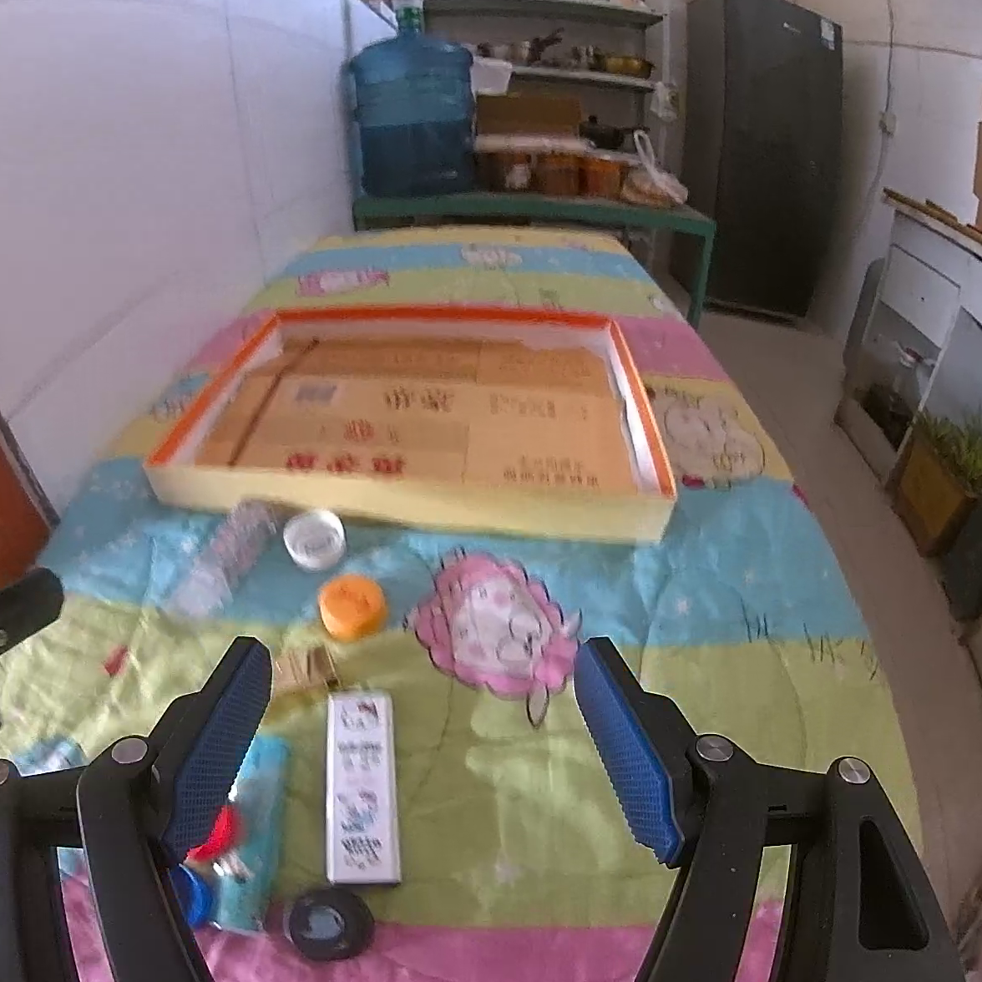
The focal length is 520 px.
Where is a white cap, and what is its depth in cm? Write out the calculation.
Pixel: (316, 539)
Opposite edges: (288, 552), (344, 528)
Span in the image = √((344 − 288)² + (552 − 528)²) = 61 px
True span ≈ 3.1 cm
Distance from the camera = focal length × true span / span in the image = 520 × 3.1 / 61 = 26.4 cm
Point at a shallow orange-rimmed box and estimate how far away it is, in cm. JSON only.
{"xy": [402, 505], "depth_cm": 26.2}
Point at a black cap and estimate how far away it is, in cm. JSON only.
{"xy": [329, 921], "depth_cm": 12.8}
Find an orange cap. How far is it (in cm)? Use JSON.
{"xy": [351, 604], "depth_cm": 22.6}
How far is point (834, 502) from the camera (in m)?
0.983
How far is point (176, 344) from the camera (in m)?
0.438
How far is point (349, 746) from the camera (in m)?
0.179
